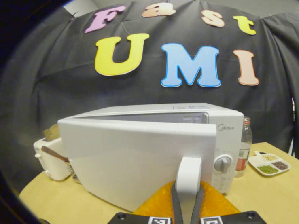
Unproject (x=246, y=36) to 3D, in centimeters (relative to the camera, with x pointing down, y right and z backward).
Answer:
(-73.8, 70.3, -65.0)

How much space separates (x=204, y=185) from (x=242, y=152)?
300 millimetres

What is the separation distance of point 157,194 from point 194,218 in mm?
47

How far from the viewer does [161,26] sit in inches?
27.45

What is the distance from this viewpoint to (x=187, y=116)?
233mm

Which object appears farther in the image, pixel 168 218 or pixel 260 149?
pixel 260 149

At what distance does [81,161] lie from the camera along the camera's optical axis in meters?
0.20

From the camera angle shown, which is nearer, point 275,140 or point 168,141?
point 168,141

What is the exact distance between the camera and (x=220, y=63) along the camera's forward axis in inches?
26.50

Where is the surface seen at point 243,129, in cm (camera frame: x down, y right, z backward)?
(5.6, 26.8, -29.6)

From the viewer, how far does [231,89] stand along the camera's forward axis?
669mm

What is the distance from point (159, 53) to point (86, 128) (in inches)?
26.73

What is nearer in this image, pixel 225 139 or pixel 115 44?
pixel 225 139

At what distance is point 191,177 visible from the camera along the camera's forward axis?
0.10 meters

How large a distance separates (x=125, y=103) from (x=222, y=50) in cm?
71.6

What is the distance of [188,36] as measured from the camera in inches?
27.02

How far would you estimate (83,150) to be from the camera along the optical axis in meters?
0.19

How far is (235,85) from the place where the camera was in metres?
0.67

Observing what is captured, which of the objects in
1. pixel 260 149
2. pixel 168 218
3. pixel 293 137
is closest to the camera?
pixel 168 218

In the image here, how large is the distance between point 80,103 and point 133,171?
0.69 m

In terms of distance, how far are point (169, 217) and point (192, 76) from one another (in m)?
0.74

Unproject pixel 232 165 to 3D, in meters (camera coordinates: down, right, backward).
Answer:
(0.139, 0.184, -0.227)

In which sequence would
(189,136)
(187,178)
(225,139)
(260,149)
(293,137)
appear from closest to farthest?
(187,178) < (189,136) < (225,139) < (260,149) < (293,137)
